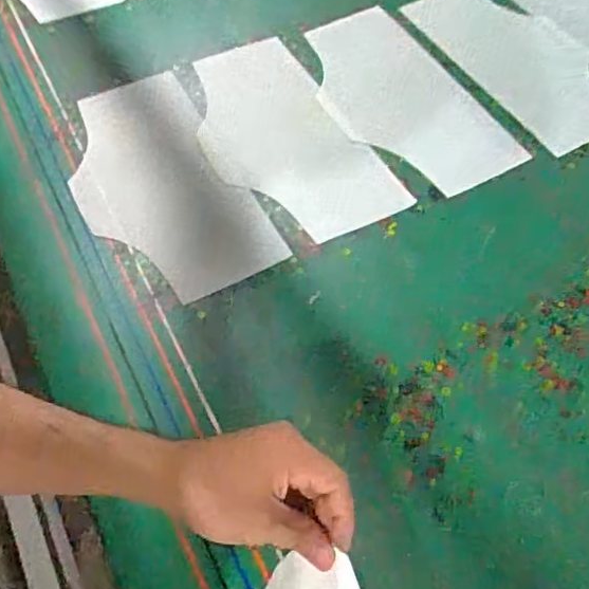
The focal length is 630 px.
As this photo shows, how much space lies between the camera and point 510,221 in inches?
27.19

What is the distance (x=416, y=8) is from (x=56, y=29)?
0.53 m

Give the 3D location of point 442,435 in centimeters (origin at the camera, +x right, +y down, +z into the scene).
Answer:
(13.5, 12.8, 56.7)

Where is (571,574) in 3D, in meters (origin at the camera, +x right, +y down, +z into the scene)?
(0.225, 0.227, 0.500)

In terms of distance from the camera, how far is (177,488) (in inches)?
16.26

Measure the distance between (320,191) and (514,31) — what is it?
0.52 metres

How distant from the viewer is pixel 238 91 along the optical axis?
85.3 centimetres

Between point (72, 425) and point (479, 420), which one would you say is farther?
point (479, 420)

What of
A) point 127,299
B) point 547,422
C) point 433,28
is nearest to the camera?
point 547,422

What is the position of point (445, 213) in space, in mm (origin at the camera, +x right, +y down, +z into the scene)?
(172, -92, 709)

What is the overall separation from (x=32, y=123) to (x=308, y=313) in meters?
0.43

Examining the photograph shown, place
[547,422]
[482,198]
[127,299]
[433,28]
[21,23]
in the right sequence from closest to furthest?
[547,422] < [127,299] < [482,198] < [21,23] < [433,28]

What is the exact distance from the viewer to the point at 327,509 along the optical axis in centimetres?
40.6

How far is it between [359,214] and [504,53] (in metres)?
0.55

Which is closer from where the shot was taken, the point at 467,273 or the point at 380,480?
the point at 380,480

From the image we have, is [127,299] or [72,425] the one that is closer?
[72,425]

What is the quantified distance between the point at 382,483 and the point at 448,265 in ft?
0.80

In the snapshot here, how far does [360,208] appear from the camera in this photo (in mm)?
710

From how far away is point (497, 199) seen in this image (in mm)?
710

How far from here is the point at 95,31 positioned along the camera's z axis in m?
0.89

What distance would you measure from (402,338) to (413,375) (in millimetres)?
42

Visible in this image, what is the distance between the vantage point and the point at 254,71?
0.85m

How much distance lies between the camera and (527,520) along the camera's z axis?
0.52 m
